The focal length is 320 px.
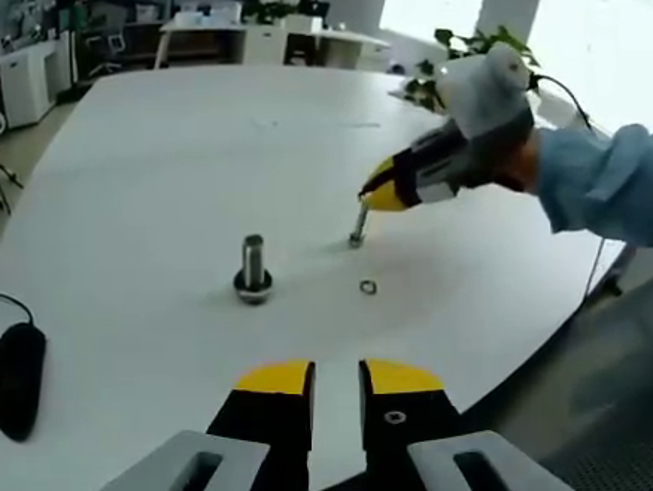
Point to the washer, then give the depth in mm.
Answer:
[368,288], 331 mm

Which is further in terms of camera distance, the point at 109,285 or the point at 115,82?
the point at 115,82

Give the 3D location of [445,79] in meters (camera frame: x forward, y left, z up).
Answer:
(0.210, -0.093, 0.128)

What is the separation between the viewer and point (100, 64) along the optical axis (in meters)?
3.089

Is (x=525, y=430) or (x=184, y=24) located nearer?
(x=525, y=430)

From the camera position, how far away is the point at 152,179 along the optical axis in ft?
1.327

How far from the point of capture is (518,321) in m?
0.323

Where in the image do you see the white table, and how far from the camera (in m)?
(164, 155), 0.457 m

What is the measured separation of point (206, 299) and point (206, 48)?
493.8 centimetres

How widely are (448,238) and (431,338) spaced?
6.93 inches

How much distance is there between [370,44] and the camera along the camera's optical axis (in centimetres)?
274.6

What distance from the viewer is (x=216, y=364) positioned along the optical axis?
24.0 cm

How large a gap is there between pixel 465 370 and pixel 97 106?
906mm

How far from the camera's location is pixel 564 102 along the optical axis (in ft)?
5.614

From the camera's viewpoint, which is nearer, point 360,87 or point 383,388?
point 383,388

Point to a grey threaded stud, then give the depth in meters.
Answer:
[254,269], 0.270 meters

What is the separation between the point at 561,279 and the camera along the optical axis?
1.302 feet

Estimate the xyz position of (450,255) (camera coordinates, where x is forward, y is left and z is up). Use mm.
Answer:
(394, -164, -16)

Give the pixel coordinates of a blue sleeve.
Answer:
[641, 187]

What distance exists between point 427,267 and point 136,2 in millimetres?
5473

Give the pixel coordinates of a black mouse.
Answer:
(15, 379)

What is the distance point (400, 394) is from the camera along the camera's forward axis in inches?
3.36
